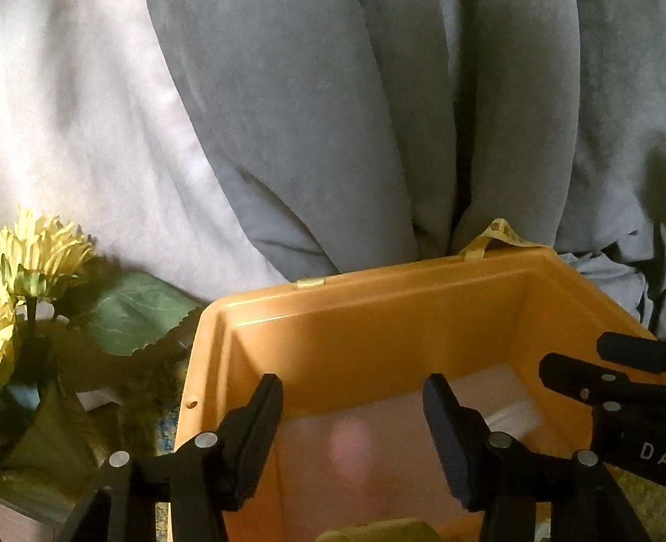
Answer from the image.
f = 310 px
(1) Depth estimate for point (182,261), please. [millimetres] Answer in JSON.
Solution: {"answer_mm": 242}
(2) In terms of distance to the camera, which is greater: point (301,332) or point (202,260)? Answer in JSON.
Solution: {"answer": "point (202,260)"}
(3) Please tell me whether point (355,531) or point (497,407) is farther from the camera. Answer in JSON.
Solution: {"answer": "point (497,407)"}
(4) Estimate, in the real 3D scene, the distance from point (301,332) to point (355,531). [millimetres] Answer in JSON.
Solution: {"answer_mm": 157}
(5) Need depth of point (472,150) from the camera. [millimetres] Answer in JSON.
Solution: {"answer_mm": 219}
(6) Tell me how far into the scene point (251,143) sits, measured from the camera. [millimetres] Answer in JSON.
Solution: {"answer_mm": 196}
